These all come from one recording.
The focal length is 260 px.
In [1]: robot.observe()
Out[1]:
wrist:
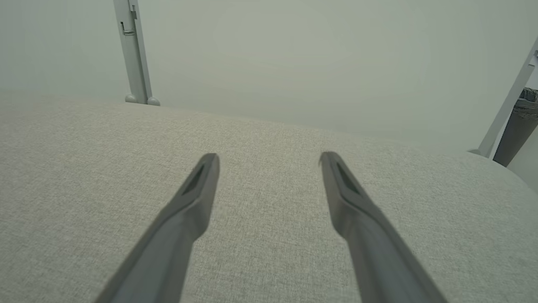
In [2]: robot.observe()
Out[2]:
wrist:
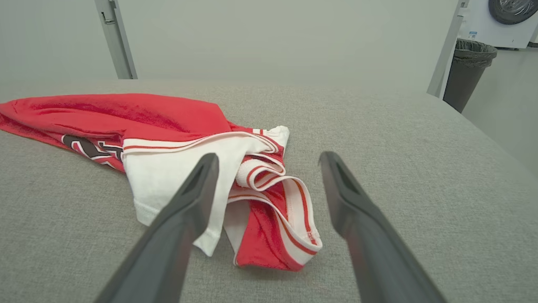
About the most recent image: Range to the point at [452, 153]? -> 32.4 cm
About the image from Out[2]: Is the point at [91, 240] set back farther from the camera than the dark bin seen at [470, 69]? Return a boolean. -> False
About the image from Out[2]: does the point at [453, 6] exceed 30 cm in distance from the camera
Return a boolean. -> True
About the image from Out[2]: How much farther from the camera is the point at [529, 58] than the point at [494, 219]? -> 214.6 cm
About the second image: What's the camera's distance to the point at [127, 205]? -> 23.6 cm
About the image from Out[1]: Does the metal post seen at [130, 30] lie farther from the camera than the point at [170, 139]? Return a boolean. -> True
